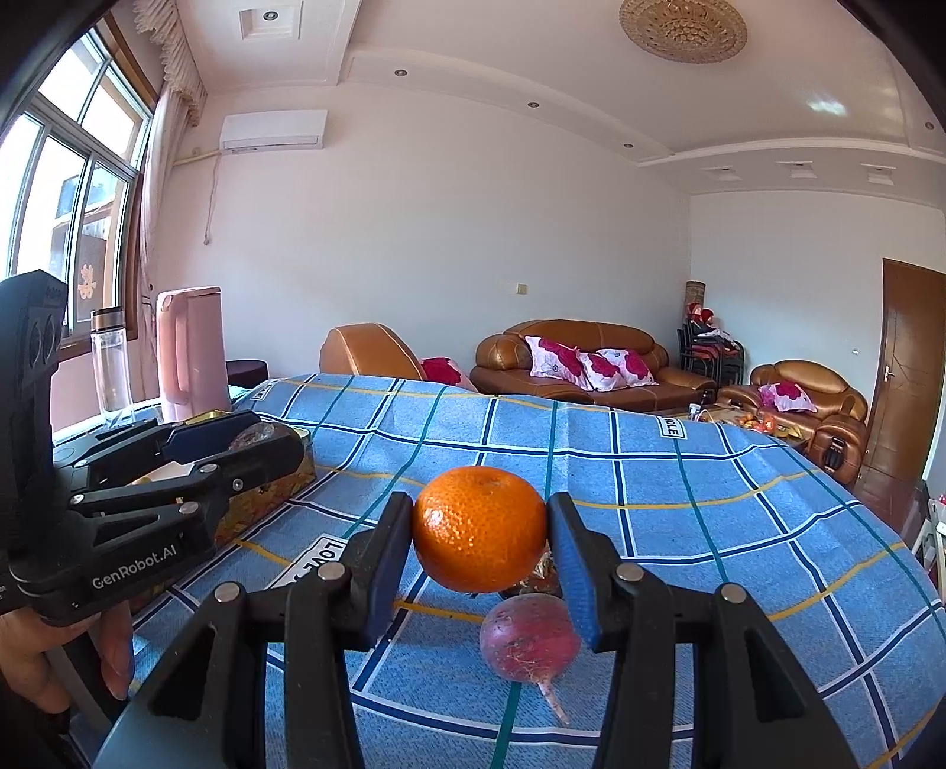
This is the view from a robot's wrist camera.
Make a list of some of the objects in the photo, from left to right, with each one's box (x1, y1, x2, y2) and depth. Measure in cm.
1. pink thermos jug: [157, 287, 231, 422], 43.9 cm
2. brown leather sofa: [320, 323, 426, 381], 144.5 cm
3. pink floral pillow: [421, 357, 478, 392], 211.0 cm
4. brown leather sofa: [470, 319, 716, 412], 263.5 cm
5. purple radish: [480, 593, 581, 725], 14.4 cm
6. pink floral pillow: [524, 336, 593, 391], 249.8 cm
7. pink floral pillow: [578, 351, 628, 392], 256.6 cm
8. pink floral pillow: [598, 348, 657, 387], 281.9 cm

